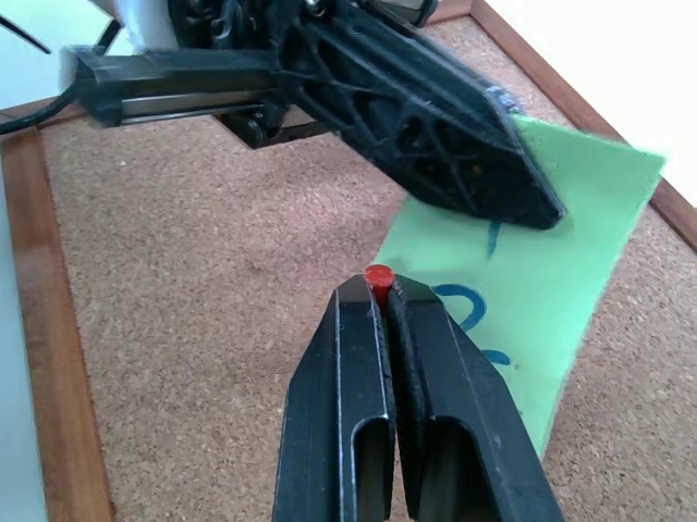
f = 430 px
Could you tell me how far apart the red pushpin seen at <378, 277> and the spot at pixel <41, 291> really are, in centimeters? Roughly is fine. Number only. 15
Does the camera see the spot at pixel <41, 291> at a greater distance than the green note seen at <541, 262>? yes
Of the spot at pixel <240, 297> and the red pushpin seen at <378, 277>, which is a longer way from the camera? spot at pixel <240, 297>
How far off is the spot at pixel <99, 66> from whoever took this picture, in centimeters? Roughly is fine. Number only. 8
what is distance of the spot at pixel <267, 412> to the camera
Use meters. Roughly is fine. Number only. 0.16
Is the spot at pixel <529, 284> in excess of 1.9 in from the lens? yes
